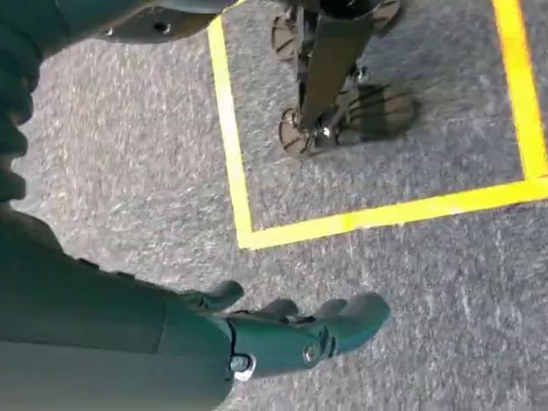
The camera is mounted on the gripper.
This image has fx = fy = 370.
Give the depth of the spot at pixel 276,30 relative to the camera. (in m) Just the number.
0.539

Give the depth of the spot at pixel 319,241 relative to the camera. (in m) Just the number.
0.494

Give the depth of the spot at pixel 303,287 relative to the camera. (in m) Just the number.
0.499

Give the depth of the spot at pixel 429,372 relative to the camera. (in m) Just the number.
0.422

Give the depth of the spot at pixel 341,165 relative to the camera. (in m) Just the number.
0.489

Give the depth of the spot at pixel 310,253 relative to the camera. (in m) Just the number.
0.498

